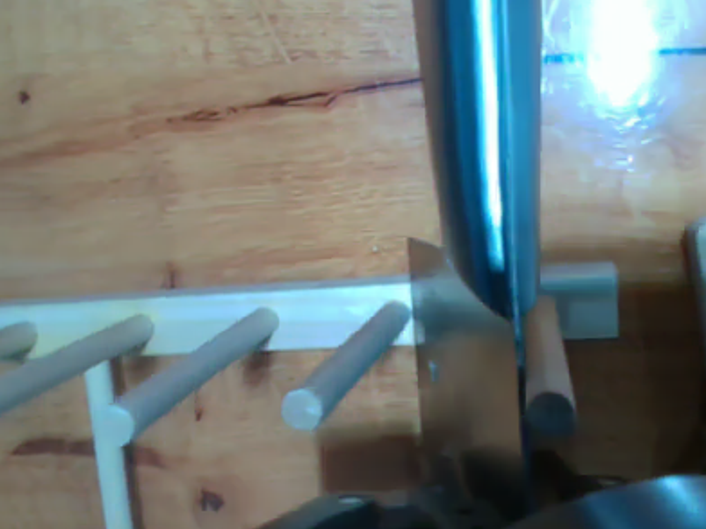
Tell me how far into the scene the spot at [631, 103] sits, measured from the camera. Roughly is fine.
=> about 244 millimeters
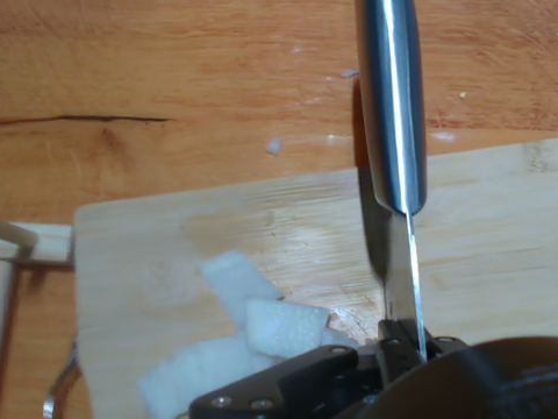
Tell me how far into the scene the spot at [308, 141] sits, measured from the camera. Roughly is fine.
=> about 296 millimeters
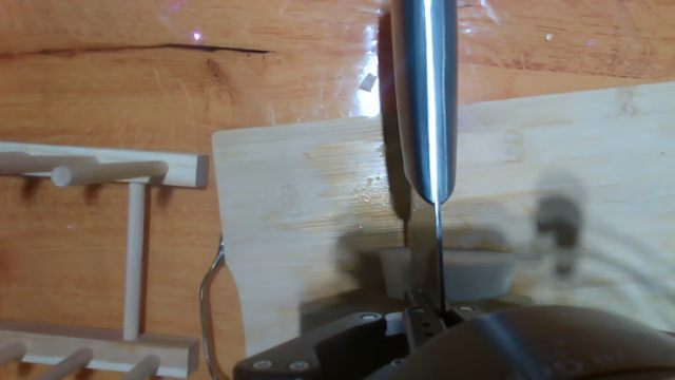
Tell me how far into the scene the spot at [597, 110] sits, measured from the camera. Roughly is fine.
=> about 272 millimeters
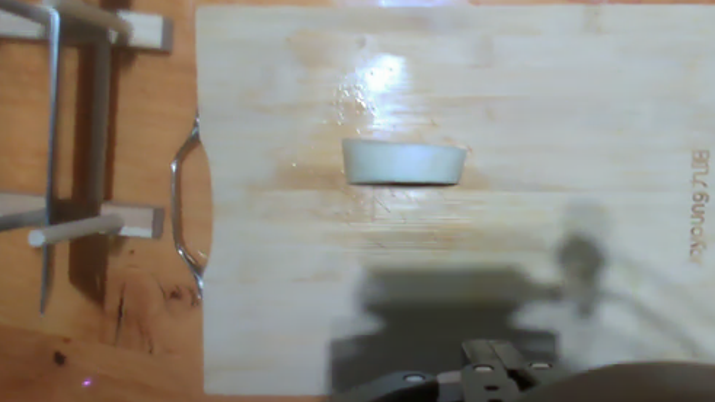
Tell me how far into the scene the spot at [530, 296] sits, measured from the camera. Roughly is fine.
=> about 409 millimeters
